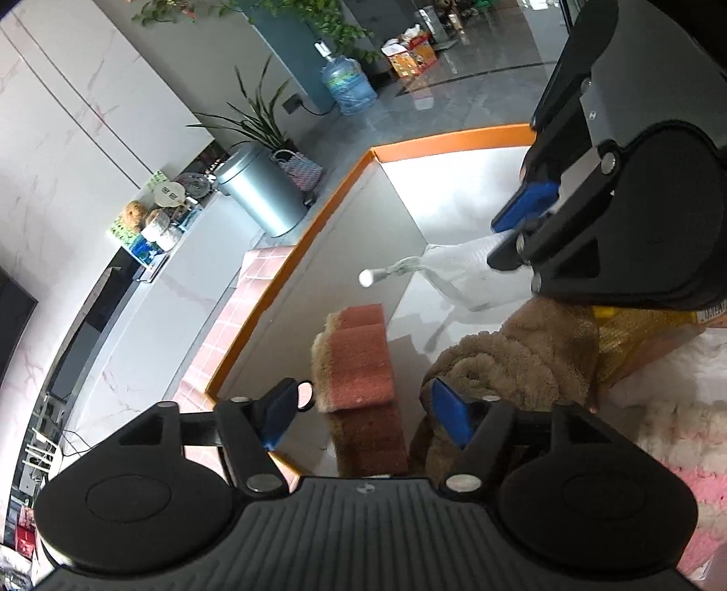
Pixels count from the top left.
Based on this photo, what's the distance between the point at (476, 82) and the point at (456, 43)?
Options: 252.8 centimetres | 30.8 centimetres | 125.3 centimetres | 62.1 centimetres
125.3 centimetres
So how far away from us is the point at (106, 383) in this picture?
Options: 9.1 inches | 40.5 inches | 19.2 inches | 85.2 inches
40.5 inches
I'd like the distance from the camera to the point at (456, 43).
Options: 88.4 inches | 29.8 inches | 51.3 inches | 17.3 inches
88.4 inches
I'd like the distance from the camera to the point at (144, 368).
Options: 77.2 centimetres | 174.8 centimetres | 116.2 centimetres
116.2 centimetres
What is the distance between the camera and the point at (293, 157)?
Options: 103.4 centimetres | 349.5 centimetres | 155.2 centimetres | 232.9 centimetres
155.2 centimetres
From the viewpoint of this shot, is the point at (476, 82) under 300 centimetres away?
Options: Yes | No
Yes
